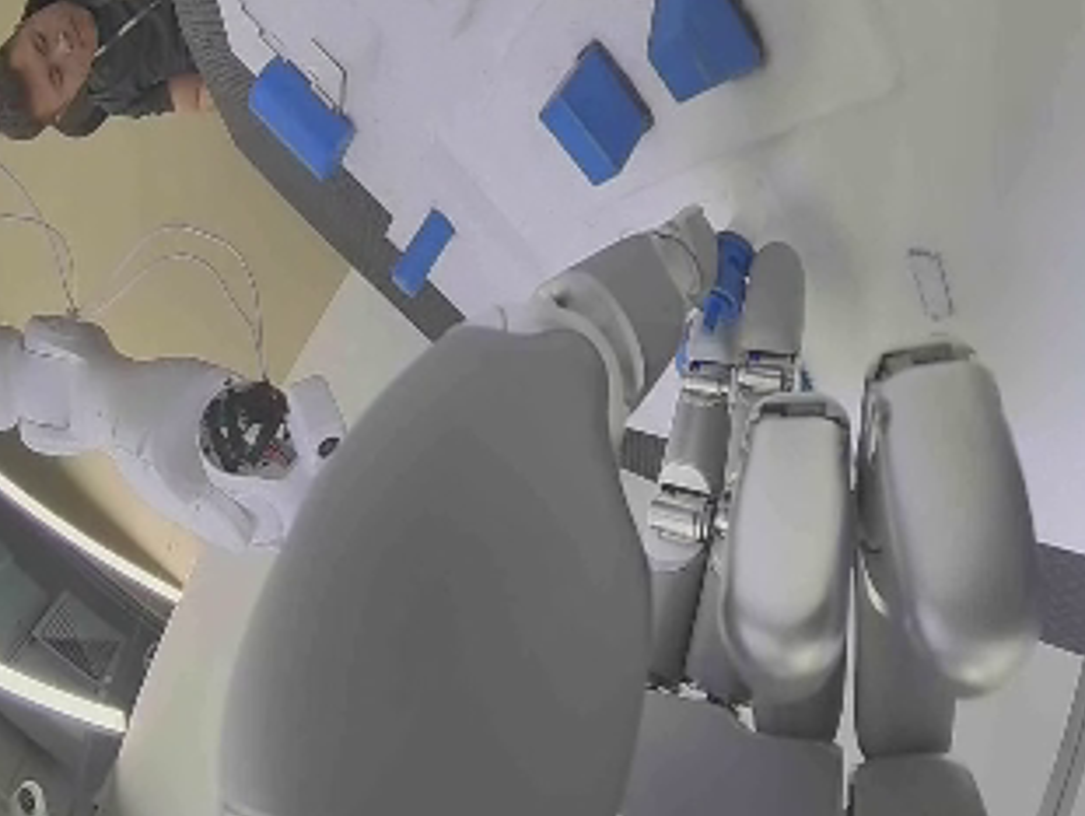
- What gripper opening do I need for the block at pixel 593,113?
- ~2.0 centimeters
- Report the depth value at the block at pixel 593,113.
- ~9.9 centimeters
